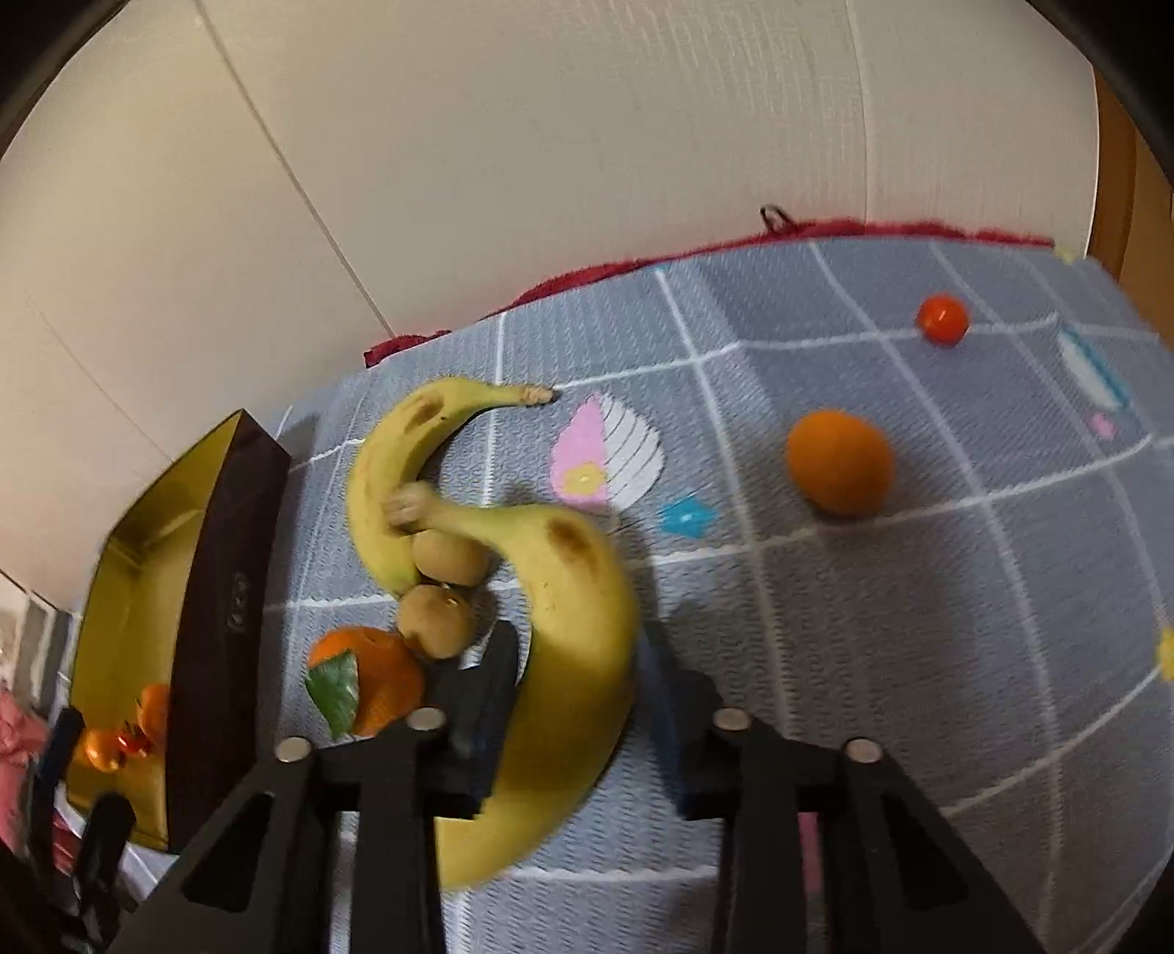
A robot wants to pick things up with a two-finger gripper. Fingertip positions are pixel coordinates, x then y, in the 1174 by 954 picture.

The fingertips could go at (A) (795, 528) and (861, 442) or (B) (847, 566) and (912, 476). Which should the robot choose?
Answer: A

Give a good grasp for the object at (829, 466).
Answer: [[763, 443], [883, 547]]

